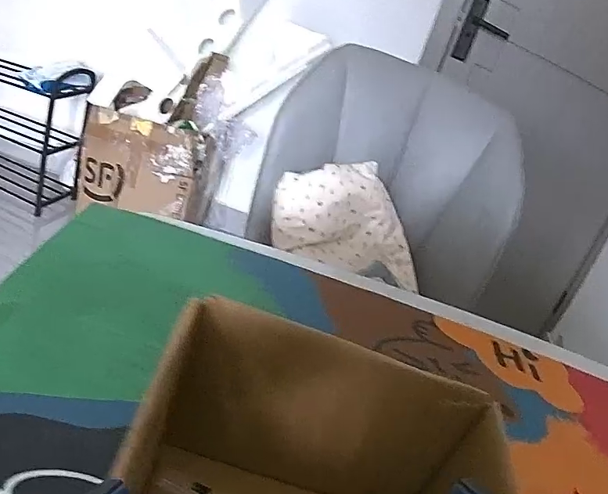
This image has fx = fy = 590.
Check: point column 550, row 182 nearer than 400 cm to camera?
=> Yes
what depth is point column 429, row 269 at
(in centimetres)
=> 108.9 cm
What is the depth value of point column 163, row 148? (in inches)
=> 69.8 in
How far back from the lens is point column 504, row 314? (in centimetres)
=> 219.9 cm
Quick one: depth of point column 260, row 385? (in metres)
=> 0.280 m
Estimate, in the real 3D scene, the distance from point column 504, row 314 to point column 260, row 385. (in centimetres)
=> 209.3 cm
